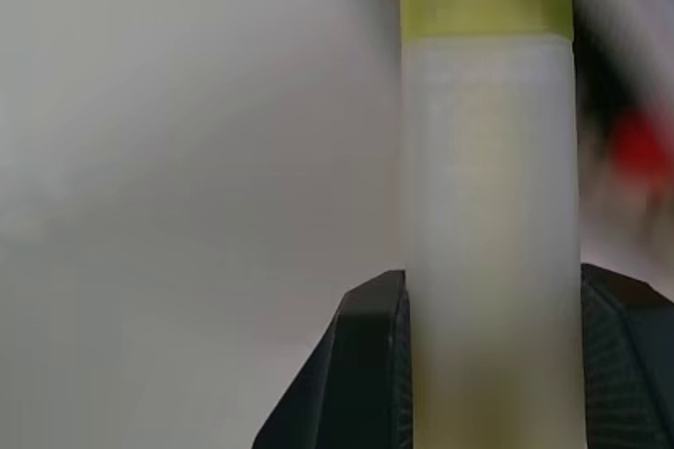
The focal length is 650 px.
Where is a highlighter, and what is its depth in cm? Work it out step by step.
Pixel: (484, 253)
Opposite edges: (407, 225), (577, 219)
Size in pixels = √((577 - 407)² + (225 - 219)²) = 170 px
Actual size ≈ 2.3 cm
Depth = focal length · actual size / size in pixels = 650 · 2.3 / 170 = 8.8 cm
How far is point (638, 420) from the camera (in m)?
0.07
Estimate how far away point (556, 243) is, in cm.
8.8
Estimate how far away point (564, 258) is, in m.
0.09
